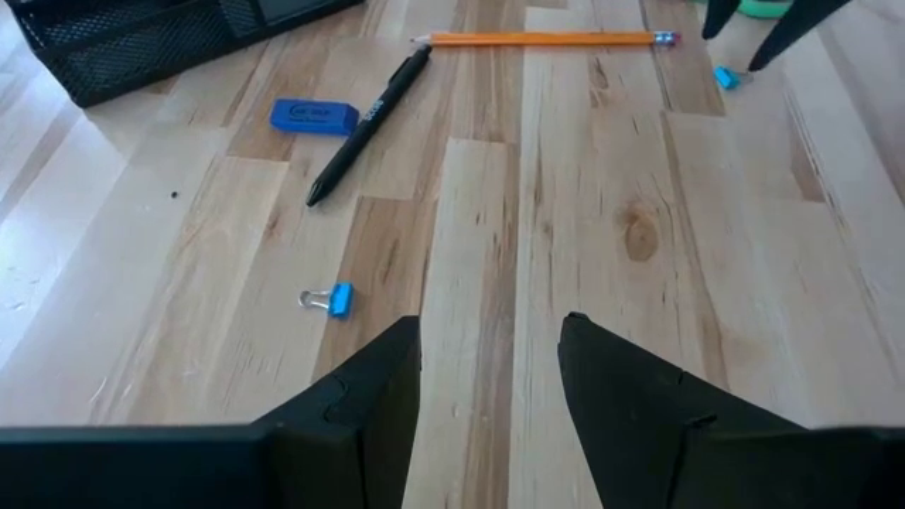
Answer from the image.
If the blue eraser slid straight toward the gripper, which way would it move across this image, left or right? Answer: right
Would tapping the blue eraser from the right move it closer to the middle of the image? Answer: no
